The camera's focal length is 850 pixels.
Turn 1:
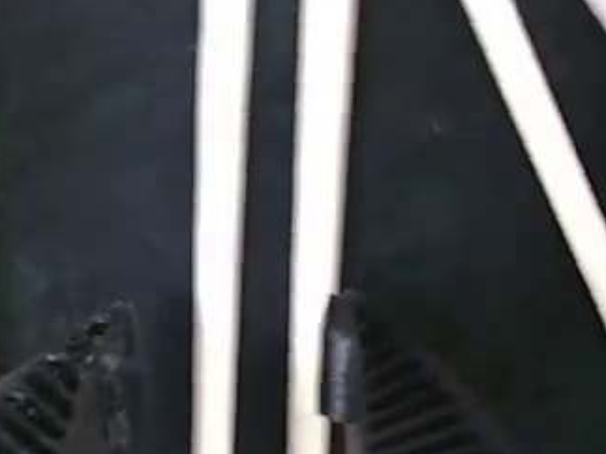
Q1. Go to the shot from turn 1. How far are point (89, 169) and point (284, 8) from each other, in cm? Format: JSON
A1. {"value_cm": 3.7}

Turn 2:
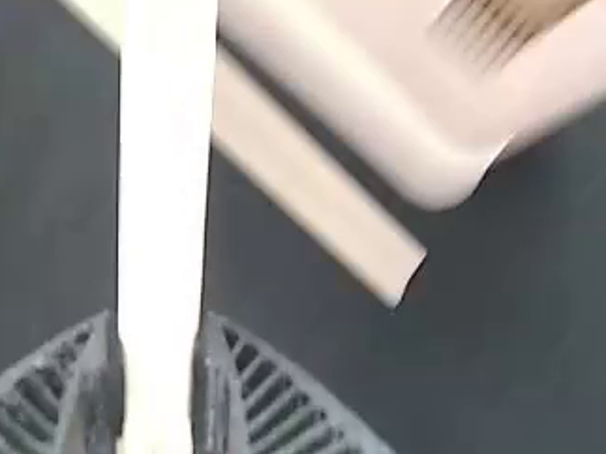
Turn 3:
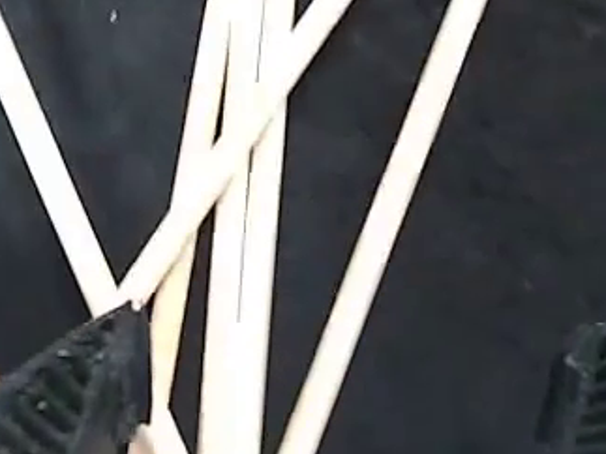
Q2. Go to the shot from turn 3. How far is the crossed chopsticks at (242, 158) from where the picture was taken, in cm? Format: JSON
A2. {"value_cm": 16.3}

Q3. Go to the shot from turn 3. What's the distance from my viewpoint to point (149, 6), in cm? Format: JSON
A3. {"value_cm": 16.3}

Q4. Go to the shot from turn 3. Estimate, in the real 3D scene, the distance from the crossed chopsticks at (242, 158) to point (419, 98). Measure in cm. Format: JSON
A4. {"value_cm": 3.5}

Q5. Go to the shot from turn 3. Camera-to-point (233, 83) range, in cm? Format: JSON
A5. {"value_cm": 16.3}

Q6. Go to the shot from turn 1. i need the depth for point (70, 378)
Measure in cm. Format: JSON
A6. {"value_cm": 11.0}

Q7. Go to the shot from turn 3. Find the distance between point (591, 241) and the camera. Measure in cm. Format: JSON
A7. {"value_cm": 16.2}

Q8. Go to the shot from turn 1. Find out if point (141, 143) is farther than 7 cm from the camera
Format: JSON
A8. {"value": true}

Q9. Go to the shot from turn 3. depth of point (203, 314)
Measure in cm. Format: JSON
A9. {"value_cm": 16.3}

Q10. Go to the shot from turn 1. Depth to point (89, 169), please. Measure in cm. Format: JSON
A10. {"value_cm": 12.6}

